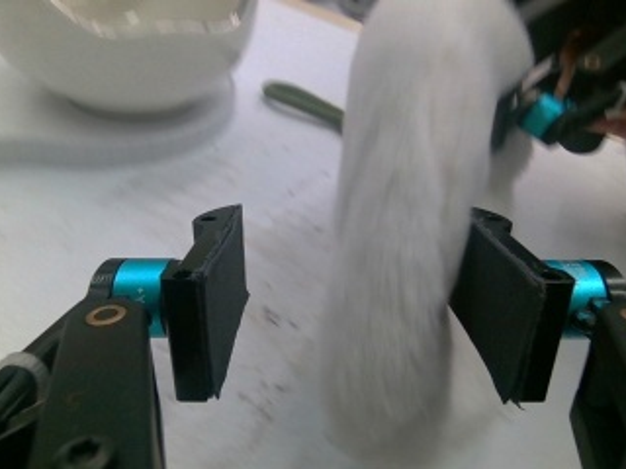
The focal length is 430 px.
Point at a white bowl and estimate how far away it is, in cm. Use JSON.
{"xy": [132, 55], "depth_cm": 18.4}
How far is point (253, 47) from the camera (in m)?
0.381
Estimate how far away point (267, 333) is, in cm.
16.6
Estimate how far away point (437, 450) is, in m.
0.147
